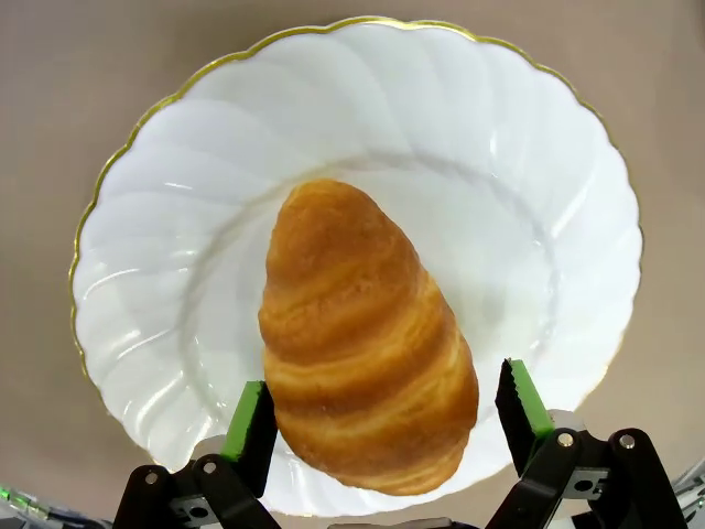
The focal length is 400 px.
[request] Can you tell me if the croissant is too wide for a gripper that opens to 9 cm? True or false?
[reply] False.
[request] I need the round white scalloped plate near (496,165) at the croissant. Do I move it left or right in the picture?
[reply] Left.
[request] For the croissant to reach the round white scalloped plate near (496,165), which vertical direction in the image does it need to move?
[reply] Up.
